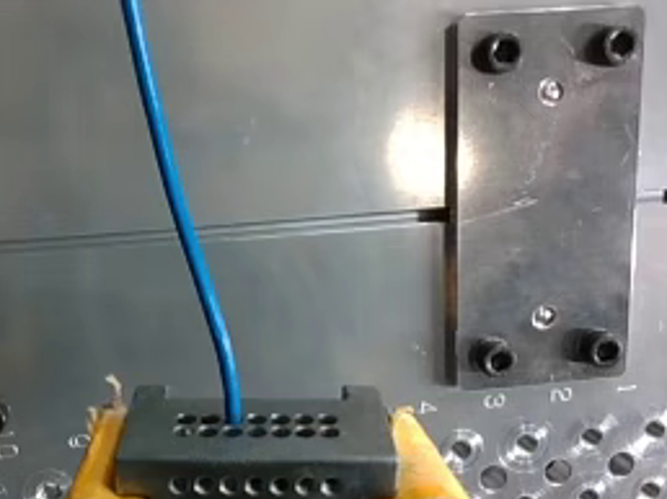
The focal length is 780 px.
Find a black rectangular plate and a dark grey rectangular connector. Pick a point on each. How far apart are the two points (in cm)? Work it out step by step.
Black rectangular plate: pixel (539, 195), depth ≈ 20.9 cm
Dark grey rectangular connector: pixel (257, 445), depth ≈ 11.2 cm
Gap across the image ≈ 9.4 cm
Depth gap = 20.9 − 11.2 = 9.7 cm
Distance = √(gap across the image² + depth gap²) = √(9.4² + 9.7²) = 13.5 cm
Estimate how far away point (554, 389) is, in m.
0.229
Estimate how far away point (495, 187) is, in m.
0.208
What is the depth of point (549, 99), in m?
0.204
